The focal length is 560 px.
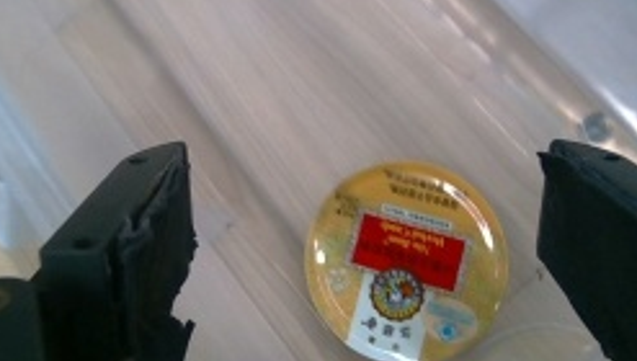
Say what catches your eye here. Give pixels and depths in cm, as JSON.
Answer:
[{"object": "small round tin", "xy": [406, 261], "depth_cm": 19.3}]

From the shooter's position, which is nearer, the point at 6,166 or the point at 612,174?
the point at 612,174

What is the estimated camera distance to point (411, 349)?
18.9 cm

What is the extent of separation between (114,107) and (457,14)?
15.2 centimetres

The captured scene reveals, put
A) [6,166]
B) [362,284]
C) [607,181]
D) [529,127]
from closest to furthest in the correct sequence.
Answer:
[607,181] → [6,166] → [362,284] → [529,127]

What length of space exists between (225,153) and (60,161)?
0.240 feet

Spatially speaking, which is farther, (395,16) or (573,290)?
(395,16)

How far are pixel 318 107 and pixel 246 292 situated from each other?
0.262 ft

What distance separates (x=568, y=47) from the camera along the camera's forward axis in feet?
0.734

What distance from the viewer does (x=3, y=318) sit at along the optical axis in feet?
0.204

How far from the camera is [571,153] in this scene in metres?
0.095

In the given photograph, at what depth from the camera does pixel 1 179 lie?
5.67 inches

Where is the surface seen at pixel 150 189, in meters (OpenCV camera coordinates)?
(-0.025, 0.001, 0.085)

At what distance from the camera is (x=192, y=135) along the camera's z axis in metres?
0.236

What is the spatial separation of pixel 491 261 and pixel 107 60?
18.0 centimetres

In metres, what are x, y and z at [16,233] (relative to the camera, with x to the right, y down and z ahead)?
(-0.098, 0.017, 0.183)

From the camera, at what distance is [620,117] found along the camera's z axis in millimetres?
218

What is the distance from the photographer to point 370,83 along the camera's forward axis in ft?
0.752
